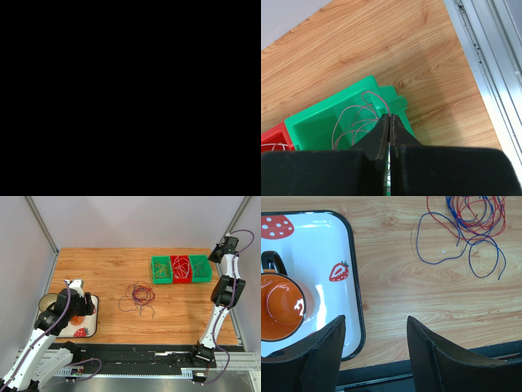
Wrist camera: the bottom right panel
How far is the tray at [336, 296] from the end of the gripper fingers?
195 mm
